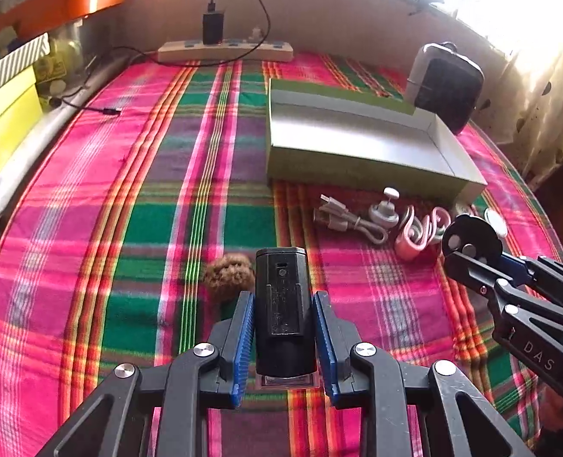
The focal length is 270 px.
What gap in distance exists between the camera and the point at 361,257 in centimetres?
18.6

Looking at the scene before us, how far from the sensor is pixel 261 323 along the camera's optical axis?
10.4 centimetres

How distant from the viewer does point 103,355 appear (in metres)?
0.118

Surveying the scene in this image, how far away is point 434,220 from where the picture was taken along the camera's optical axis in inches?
7.74

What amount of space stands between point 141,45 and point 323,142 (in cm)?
50.2

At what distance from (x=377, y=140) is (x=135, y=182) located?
262mm

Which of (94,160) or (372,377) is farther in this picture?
(94,160)

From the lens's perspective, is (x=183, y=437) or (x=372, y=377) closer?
(x=183, y=437)

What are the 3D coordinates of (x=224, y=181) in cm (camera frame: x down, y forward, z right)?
(-3.8, 21.1, -4.6)

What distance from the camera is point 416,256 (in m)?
0.185

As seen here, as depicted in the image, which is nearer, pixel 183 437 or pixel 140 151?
pixel 183 437

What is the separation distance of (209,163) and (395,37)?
57.6 centimetres

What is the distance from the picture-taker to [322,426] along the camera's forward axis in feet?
0.373

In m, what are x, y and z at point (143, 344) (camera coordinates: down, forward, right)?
(0.067, 0.128, -0.080)

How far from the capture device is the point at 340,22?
449 mm

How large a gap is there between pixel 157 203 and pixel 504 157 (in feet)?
1.963

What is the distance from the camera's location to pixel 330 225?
0.193 metres
